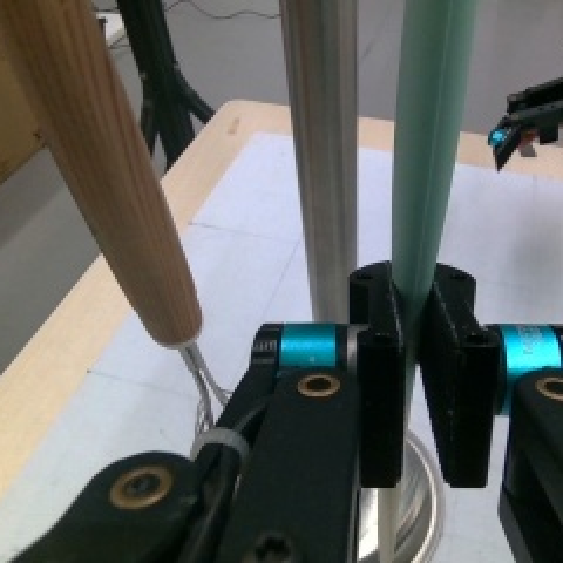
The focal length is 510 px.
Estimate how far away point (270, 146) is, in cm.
67.9
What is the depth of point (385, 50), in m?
2.186
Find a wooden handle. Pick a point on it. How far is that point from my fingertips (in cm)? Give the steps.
Where the fingertips would meet: pixel (403, 310), depth ~ 11.2 cm
Wooden handle: pixel (55, 41), depth ~ 8.3 cm
Ahead = object depth - fingertip depth = 8.3 - 11.2 = -2.9 cm
Right of the fingertips ~ -6.0 cm
Down from the fingertips ~ -4.6 cm
Distance = sqrt(ahead**2 + right**2 + down**2) = sqrt((-2.9)**2 + (-6.0)**2 + (-4.6)**2) = 8.1 cm
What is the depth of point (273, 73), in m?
2.057
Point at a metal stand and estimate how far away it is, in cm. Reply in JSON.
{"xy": [172, 99], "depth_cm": 140.8}
